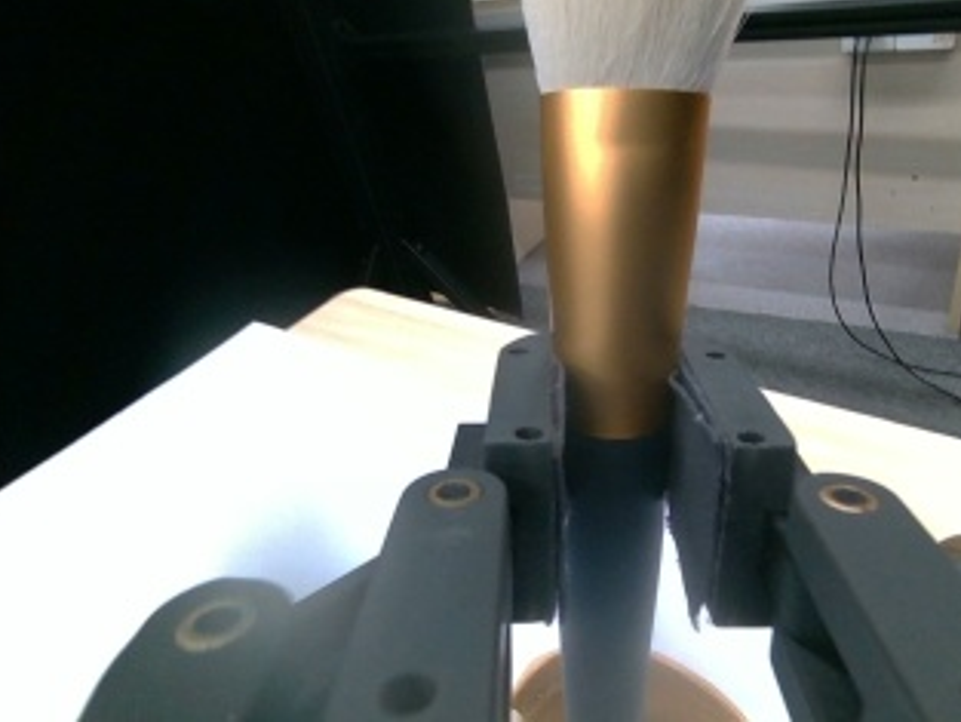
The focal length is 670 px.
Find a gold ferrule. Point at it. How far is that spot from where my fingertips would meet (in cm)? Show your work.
Where the fingertips would meet: at (604, 391), depth ≈ 11.2 cm
Gold ferrule: at (621, 133), depth ≈ 7.1 cm
Ahead = object depth - fingertip depth = 7.1 - 11.2 = -4.1 cm
Right of the fingertips ≈ -0.1 cm
Down from the fingertips ≈ -3.0 cm
Straight-line distance = sqrt(ahead^2 + right^2 + down^2) = sqrt((-4.1)^2 + (-0.1)^2 + (-3.0)^2) = 5.1 cm
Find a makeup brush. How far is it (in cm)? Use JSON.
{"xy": [627, 38], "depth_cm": 7.0}
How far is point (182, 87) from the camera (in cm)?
109.3
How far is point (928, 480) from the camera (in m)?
0.343
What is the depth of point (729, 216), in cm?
161.4
